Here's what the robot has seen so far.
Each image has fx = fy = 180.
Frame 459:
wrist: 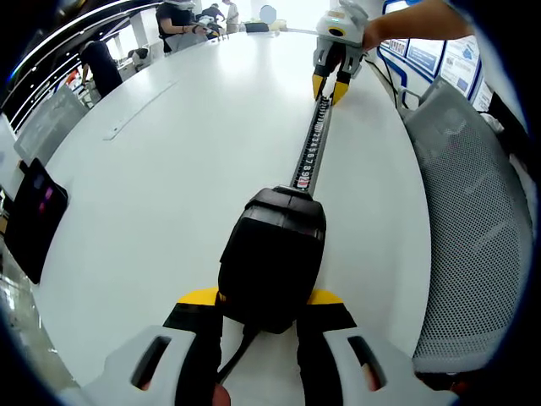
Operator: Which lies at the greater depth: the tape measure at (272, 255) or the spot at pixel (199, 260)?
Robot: I'd go with the spot at pixel (199, 260).
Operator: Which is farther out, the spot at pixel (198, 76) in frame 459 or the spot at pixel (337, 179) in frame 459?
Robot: Farther: the spot at pixel (198, 76) in frame 459
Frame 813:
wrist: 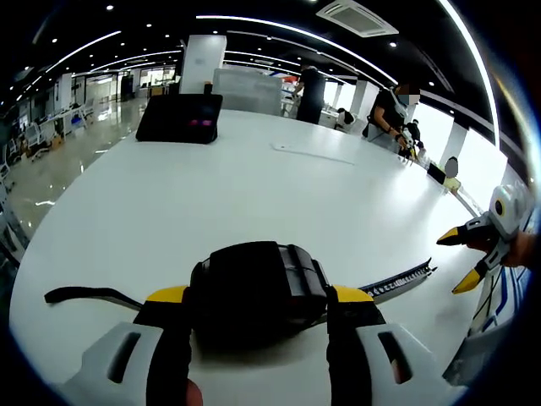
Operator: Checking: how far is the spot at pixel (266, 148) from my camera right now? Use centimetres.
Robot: 46.0 cm, roughly.
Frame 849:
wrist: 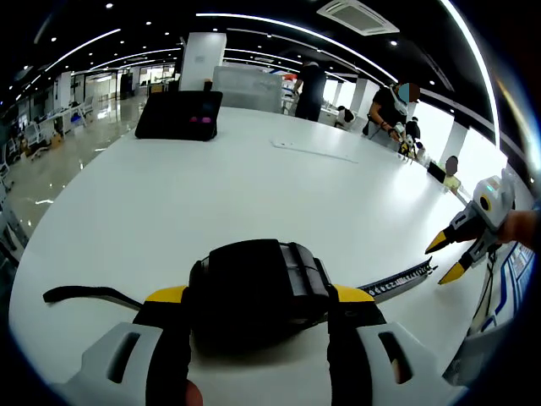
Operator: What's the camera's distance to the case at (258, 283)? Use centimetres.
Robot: It's 7.3 cm away.
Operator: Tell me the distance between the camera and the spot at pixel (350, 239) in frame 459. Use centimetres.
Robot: About 15.7 cm from the camera.
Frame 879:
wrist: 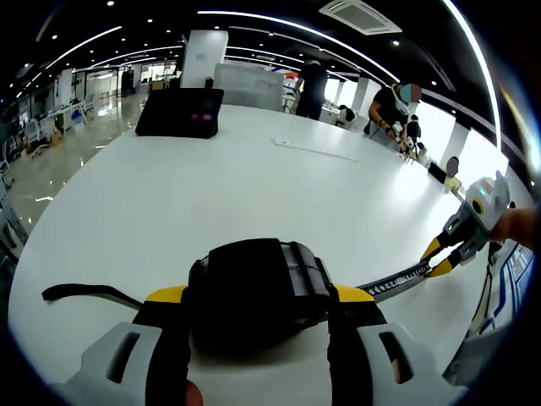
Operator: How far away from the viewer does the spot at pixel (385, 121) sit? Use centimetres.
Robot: 111.9 cm.
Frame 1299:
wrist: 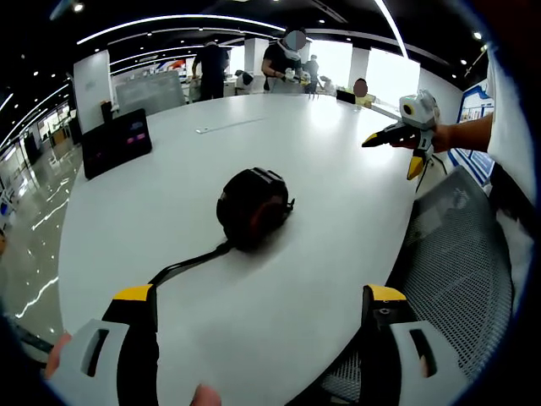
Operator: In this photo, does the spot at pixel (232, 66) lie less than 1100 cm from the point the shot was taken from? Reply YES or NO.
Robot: YES.
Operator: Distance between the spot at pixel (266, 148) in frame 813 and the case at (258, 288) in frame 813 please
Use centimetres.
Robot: Estimated: 43.1 cm.
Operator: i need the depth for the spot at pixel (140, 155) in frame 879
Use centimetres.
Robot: Somewhere near 29.2 cm.
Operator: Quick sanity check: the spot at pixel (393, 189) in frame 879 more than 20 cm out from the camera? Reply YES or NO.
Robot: YES.
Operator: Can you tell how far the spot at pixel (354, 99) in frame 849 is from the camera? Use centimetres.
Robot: I'd estimate 443.3 cm.
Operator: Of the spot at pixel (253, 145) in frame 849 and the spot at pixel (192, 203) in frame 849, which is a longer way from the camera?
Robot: The spot at pixel (253, 145) in frame 849 sits farther back.
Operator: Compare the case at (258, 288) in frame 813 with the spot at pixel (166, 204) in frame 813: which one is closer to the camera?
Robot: The case at (258, 288) in frame 813 is the nearer one.
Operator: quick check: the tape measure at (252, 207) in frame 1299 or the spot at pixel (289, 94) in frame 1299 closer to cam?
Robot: The tape measure at (252, 207) in frame 1299 is closer to the camera.
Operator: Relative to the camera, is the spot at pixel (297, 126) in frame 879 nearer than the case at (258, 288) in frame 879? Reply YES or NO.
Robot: NO.
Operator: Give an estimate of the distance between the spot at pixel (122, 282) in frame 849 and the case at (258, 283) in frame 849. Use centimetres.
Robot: Best guess: 14.3 cm.
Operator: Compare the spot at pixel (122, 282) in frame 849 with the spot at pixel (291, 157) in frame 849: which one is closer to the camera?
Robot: Looks like the spot at pixel (122, 282) in frame 849.
